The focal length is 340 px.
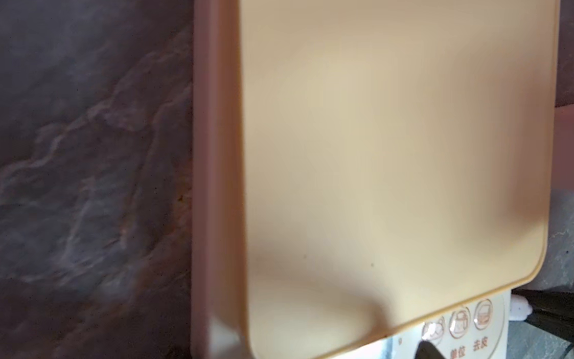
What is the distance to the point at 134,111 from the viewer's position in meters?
0.10

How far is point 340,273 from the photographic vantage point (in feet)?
0.29

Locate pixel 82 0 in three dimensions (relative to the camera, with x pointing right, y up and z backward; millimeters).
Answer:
(-51, 42, -87)

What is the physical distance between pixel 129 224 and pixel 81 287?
0.73 inches

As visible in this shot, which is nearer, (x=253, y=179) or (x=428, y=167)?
(x=253, y=179)

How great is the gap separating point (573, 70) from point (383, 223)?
191 millimetres

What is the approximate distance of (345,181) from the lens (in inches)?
3.41

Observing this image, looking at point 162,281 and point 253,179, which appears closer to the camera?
point 253,179

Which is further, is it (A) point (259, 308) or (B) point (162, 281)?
(B) point (162, 281)

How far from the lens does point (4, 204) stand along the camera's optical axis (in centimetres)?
8.5

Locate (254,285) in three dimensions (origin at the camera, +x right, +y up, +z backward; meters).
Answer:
(-0.007, -0.022, -0.079)

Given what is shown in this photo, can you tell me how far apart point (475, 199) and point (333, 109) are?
6.2 centimetres

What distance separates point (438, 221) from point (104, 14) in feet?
0.35

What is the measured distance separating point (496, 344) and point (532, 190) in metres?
0.07

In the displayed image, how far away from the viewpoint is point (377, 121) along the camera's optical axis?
0.09m

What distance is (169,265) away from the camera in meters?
0.10

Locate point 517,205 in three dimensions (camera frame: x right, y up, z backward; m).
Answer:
(0.084, -0.009, -0.122)

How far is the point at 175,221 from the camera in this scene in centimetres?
10.2

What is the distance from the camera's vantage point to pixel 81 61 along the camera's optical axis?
0.290ft

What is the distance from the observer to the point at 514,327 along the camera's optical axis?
190 mm

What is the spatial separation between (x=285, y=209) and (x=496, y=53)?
0.282 feet
